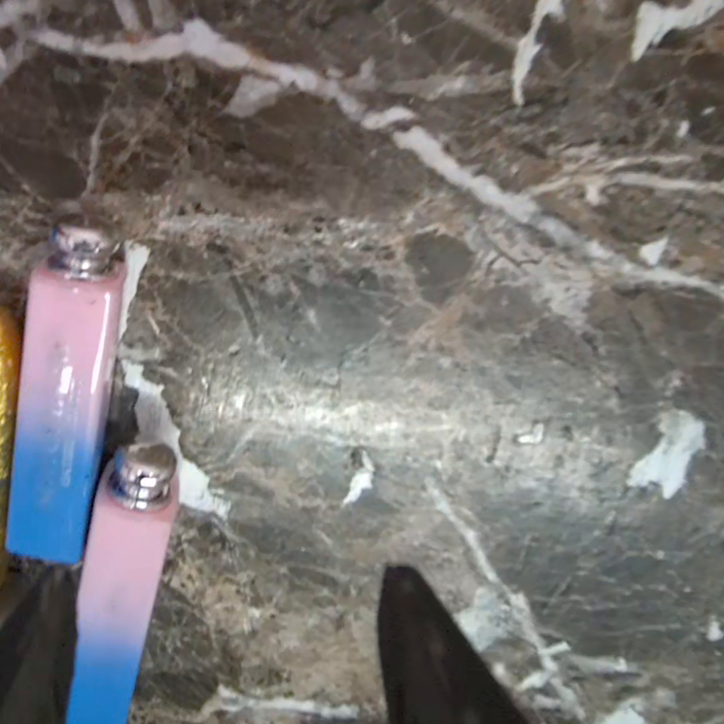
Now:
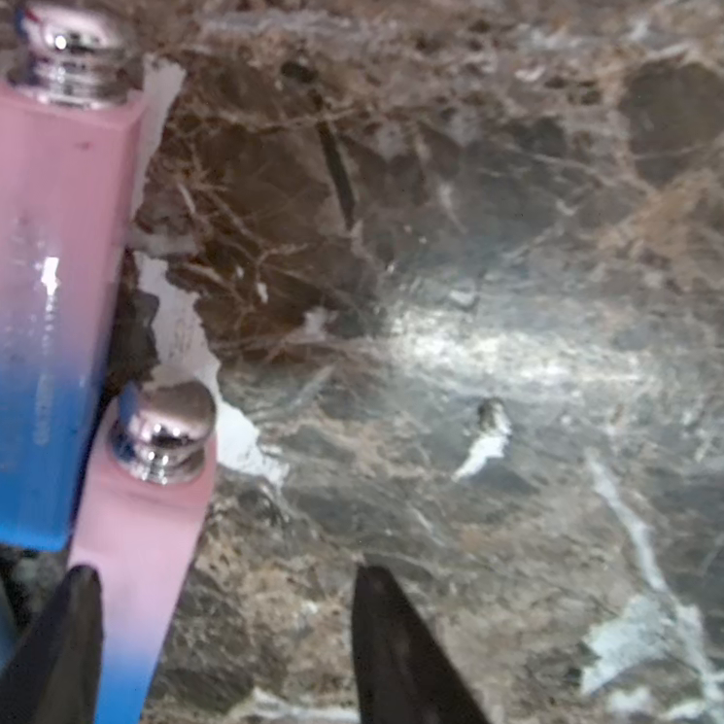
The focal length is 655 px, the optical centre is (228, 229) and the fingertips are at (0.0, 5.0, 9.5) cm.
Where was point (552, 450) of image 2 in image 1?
[403, 481]
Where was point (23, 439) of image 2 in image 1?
[54, 483]
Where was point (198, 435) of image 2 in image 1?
[165, 476]
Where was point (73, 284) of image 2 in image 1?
[85, 383]
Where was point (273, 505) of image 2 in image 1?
[222, 533]
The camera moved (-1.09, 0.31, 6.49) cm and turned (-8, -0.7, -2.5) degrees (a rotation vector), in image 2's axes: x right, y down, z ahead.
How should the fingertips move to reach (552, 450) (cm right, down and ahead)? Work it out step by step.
Match in image 1: (403, 481)
Lens distortion: small
Without the rotation = (403, 481) rotated by (8, 0.7, 2.5) degrees = (395, 389)
Parallax in x = 395 - 552 = -157 px
Pixels from centre = 395 - 228 = 167 px
Depth = (focal length * move right - pixels from centre * move ahead) / parallax = (655 * (-1.09) - 167 * 6.49) / (-157) = (-713.95 - 1083.83) / (-157) = -1797.78 / (-157) = 11.5 cm
Right of the camera ~ 5.8 cm
Down from the camera ~ 3.6 cm
Offset = (right, down, depth) - fingertips = (5.8, 3.6, 11.5) - (0.0, 5.0, 9.5) = (5.8, -1.4, 2.0) cm
Between the fingers? no
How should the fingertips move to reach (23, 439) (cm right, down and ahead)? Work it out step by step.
Match in image 1: (54, 483)
Lens distortion: small, but non-square pixels can throw off triangulation
Estimated depth ~ 9.9 cm
Right of the camera ~ -3.1 cm
Down from the camera ~ 3.0 cm
Offset = (right, down, depth) - fingertips = (-3.1, 3.0, 9.9) - (0.0, 5.0, 9.5) = (-3.1, -2.0, 0.4) cm
Between the fingers? maybe
